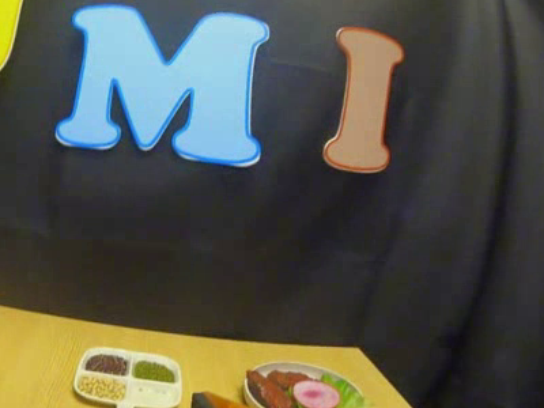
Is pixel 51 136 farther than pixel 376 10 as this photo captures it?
No

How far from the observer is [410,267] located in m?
0.845

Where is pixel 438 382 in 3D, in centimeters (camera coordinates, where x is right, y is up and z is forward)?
(41.0, -42.1, 87.5)

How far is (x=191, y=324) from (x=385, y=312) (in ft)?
1.262

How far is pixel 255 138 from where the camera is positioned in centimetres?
74.4

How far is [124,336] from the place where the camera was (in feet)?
2.320

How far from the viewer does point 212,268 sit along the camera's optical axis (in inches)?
29.91

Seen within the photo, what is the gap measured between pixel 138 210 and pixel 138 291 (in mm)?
167

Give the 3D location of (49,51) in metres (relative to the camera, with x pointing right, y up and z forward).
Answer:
(-0.350, 0.306, 0.643)

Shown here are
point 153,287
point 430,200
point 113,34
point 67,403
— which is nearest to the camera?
point 67,403

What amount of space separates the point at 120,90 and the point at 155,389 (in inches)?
21.13

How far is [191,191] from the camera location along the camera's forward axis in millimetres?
730

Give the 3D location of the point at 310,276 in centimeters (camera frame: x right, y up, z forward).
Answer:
(7.5, -14.6, 80.4)

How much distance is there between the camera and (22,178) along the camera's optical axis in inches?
26.00

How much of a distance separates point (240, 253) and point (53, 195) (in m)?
0.340

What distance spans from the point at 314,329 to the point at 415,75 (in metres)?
0.576

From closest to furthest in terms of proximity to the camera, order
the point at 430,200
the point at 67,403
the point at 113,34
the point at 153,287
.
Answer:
the point at 67,403
the point at 113,34
the point at 153,287
the point at 430,200

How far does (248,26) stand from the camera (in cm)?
71.3

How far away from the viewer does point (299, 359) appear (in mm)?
777

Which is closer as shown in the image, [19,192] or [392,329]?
[19,192]

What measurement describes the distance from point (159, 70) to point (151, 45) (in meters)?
0.051

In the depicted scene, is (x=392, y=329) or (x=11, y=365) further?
(x=392, y=329)

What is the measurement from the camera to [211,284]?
764 millimetres
